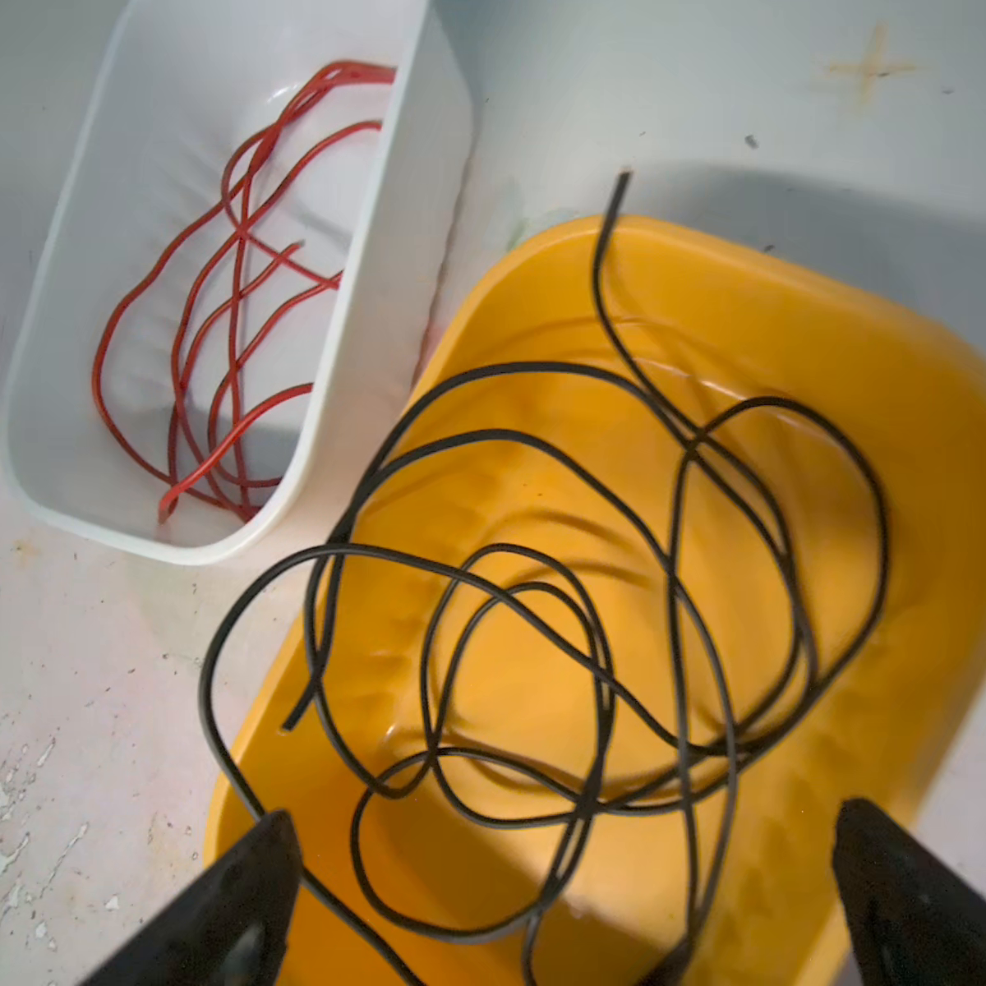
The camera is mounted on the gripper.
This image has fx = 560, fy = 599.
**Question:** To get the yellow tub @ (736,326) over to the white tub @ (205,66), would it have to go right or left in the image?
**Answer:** Left.

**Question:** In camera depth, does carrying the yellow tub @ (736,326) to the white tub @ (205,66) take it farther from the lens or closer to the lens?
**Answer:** Farther.

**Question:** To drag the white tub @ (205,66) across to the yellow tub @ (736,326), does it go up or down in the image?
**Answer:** Down.

